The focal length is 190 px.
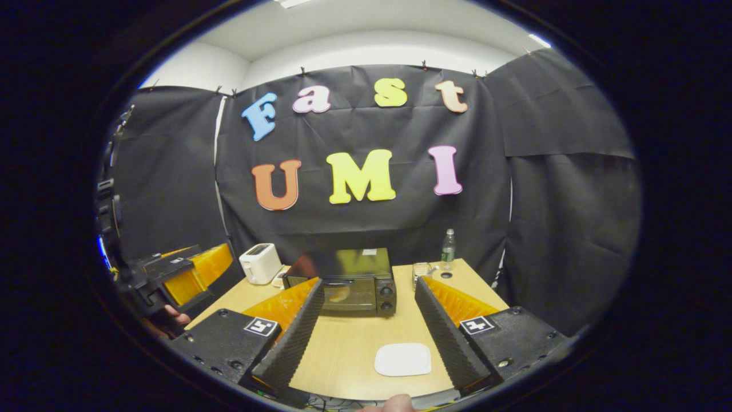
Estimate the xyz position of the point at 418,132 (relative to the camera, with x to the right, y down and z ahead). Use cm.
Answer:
(29.6, -51.2, 94.5)

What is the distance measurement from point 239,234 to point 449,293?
1306mm

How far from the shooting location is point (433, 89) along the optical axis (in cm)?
90.4

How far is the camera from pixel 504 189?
94.2 cm

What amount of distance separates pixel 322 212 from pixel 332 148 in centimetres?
41.2

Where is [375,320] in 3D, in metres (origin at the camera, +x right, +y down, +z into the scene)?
(0.026, 0.437, 0.529)

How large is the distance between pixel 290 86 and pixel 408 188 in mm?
1076

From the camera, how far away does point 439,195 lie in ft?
3.164

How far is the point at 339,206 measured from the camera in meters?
1.008

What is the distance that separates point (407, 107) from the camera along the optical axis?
931mm

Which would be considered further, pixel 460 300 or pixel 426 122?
pixel 426 122

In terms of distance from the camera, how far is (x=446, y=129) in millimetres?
937

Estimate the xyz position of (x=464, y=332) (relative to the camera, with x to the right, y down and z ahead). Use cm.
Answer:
(4.7, 6.7, 6.0)

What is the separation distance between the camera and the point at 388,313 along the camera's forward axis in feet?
1.814

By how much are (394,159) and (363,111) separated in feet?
1.267

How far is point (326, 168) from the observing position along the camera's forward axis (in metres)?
0.985

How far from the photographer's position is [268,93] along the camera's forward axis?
807mm

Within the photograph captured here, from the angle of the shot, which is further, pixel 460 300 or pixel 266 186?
pixel 266 186

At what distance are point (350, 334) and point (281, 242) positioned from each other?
2.503ft

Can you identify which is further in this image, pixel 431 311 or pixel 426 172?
pixel 426 172

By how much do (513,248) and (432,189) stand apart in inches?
29.24
